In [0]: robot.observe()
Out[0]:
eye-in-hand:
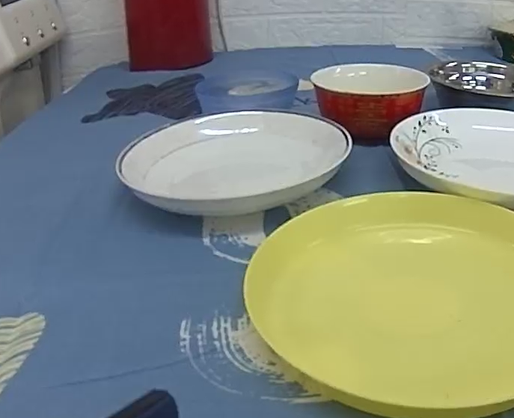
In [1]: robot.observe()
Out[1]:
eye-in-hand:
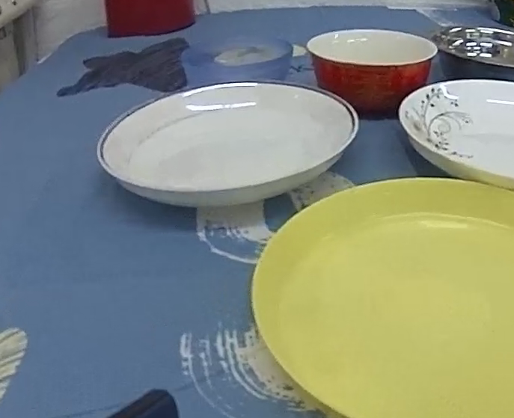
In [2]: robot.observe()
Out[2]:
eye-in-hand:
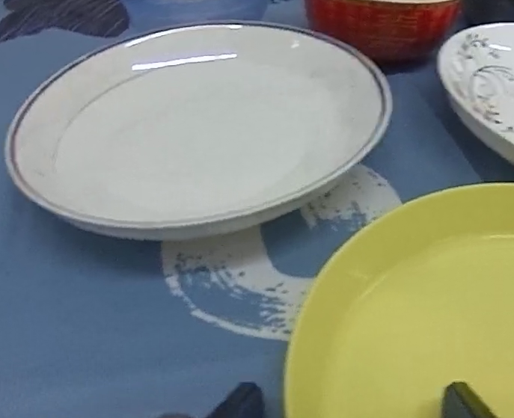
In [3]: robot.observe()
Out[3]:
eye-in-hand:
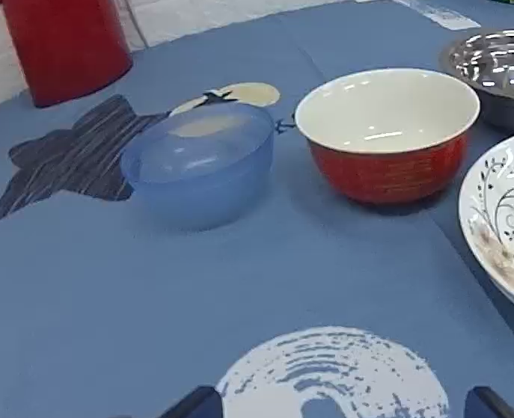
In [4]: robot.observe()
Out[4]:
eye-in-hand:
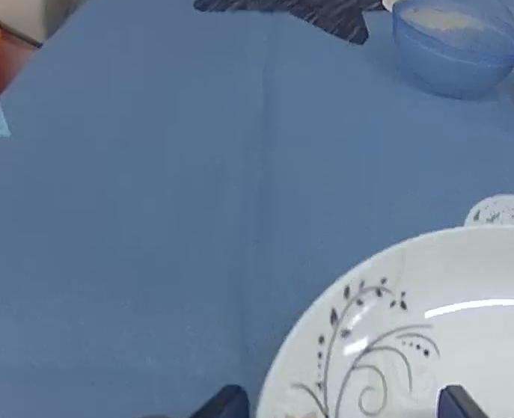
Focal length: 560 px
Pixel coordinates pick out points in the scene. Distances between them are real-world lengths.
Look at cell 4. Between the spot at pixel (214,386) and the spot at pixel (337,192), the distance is 13 cm.
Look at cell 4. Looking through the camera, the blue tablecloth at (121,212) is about 26 cm away.
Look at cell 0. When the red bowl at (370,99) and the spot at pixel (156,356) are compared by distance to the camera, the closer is the spot at pixel (156,356).
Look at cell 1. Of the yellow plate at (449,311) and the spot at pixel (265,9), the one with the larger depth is the spot at pixel (265,9).
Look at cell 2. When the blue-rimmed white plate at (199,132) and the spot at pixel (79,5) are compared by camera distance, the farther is the spot at pixel (79,5).
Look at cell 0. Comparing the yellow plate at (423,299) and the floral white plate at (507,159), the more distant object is the floral white plate.
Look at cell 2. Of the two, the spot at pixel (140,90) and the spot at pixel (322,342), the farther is the spot at pixel (140,90).
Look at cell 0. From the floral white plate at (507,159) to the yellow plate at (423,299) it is 21 cm.
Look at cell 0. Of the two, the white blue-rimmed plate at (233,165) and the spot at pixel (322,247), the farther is the white blue-rimmed plate at (233,165).
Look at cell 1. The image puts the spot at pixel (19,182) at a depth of 40 cm.
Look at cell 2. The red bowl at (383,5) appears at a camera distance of 28 cm.
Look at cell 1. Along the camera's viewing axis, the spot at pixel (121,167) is 36 cm out.
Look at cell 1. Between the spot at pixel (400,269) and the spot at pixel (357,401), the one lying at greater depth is the spot at pixel (400,269).
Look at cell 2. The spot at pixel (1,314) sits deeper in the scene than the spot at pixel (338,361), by 3 cm.
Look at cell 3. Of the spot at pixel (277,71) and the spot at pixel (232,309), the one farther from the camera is the spot at pixel (277,71).
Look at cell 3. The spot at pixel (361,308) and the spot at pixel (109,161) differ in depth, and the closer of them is the spot at pixel (361,308).
